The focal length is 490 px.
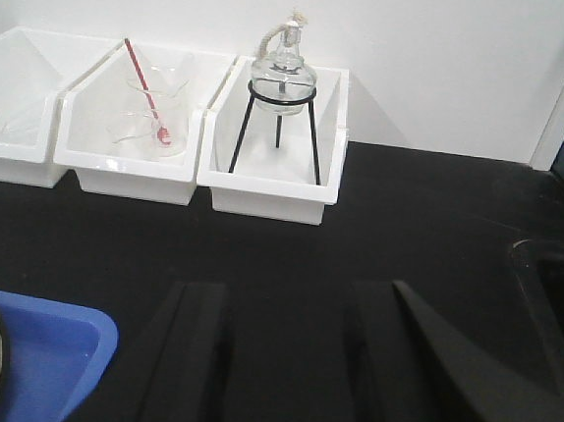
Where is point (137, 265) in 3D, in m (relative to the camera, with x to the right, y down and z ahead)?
(-0.149, 0.056, 0.512)

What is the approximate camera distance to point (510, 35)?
0.620 metres

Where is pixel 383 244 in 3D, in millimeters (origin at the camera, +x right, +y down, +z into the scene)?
(117, 39, 561)

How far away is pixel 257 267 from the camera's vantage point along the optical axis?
0.520 m

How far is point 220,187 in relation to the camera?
0.535 m

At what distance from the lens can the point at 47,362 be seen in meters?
0.423

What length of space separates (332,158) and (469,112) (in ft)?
0.913

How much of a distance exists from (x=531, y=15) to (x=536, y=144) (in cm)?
19.0

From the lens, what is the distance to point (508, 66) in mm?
643

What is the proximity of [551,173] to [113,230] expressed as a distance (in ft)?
1.978

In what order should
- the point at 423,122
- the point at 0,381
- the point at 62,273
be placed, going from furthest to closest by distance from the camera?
the point at 423,122 > the point at 62,273 > the point at 0,381

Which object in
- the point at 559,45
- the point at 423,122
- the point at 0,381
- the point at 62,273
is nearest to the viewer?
the point at 0,381

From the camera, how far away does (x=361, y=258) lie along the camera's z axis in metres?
0.540

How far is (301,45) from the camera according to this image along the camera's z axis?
663 millimetres

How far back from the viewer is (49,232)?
540mm

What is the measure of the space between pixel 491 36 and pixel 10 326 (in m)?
0.630

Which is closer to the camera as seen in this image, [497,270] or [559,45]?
[497,270]

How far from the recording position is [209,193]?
1.990 ft

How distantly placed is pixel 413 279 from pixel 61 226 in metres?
0.389

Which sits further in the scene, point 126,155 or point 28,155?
point 126,155

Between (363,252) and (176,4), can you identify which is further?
(176,4)

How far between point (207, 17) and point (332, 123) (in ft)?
0.769

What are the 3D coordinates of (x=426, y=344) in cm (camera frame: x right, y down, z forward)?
(2.6, 2.4, 8.9)
